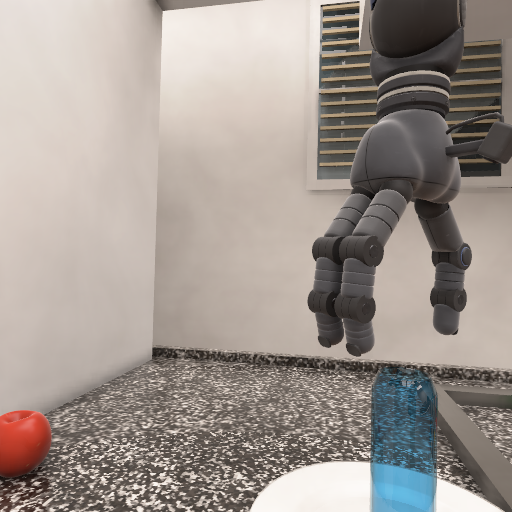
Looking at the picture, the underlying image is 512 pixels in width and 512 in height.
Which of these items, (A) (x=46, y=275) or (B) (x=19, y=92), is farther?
(A) (x=46, y=275)

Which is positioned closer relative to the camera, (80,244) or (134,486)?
(134,486)

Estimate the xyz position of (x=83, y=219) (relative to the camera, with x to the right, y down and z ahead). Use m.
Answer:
(-0.327, -0.069, 0.740)

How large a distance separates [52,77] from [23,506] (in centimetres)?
61.8

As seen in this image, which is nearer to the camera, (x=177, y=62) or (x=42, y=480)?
(x=42, y=480)

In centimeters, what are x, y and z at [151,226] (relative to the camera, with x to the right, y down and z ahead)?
(-27.3, -7.7, 101.8)

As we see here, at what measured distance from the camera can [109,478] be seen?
0.461m

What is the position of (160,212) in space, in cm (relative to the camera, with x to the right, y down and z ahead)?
(-40.8, -18.6, 166.6)

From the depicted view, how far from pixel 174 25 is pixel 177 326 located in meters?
1.288

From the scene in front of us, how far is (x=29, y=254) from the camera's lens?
60.9 cm

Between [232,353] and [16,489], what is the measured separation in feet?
2.054

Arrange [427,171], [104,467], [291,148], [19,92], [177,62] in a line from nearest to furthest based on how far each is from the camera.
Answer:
[427,171]
[104,467]
[19,92]
[291,148]
[177,62]

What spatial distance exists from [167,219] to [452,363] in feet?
4.095

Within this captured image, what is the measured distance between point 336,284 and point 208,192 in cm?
138.0

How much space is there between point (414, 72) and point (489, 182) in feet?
4.338

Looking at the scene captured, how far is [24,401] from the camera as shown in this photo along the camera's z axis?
1.985ft

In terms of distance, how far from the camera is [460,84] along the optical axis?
4.700ft

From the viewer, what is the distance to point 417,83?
31.5 centimetres

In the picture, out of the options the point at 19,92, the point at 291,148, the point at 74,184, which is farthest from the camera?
the point at 291,148

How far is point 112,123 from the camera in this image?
0.830 meters

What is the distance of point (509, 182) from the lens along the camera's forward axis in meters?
1.406

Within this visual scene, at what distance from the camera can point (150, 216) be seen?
101.2 centimetres

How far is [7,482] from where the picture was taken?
17.62 inches
